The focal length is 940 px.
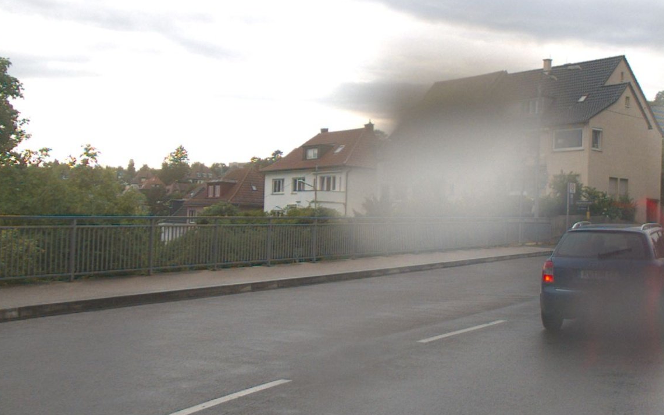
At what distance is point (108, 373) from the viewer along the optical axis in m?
8.85

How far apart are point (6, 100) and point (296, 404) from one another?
33.0 meters

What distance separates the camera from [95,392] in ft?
25.9

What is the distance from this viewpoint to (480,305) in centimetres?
1555

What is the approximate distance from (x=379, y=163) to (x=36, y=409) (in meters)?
70.5

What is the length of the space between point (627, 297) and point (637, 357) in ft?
4.02

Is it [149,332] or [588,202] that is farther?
[588,202]

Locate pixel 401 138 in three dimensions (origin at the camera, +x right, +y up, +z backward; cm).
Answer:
(586, 557, -7902)

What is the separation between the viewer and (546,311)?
470 inches

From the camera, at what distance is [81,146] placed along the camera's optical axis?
2108 cm

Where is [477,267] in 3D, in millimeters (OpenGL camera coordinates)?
(4264, -1664, -27315)

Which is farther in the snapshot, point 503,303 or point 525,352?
point 503,303

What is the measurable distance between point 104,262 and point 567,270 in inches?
411

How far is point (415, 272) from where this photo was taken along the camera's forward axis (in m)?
25.1

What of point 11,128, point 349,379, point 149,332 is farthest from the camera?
point 11,128

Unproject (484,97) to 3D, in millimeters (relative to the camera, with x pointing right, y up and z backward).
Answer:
(12226, 8365, -75057)

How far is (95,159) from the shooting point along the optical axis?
2101cm

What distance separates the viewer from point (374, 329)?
12113 millimetres

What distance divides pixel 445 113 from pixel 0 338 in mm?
67232

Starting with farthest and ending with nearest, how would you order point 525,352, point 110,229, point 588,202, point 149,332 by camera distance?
point 588,202
point 110,229
point 149,332
point 525,352

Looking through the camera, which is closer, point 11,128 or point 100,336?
point 100,336

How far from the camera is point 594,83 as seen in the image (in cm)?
6687

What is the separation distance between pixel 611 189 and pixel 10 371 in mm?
58634
